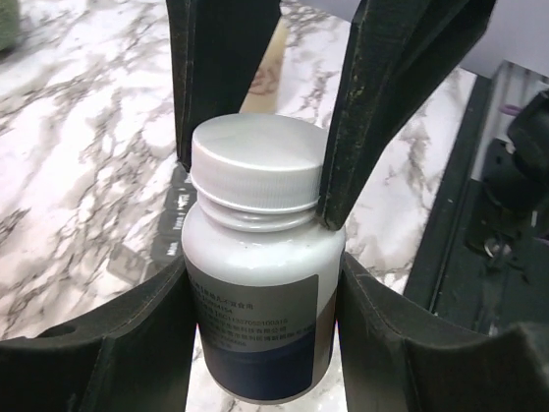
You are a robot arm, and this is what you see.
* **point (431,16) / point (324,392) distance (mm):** 318
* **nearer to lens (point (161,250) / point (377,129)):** point (377,129)
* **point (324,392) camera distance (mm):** 330
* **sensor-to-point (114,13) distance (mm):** 601
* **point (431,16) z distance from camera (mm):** 88
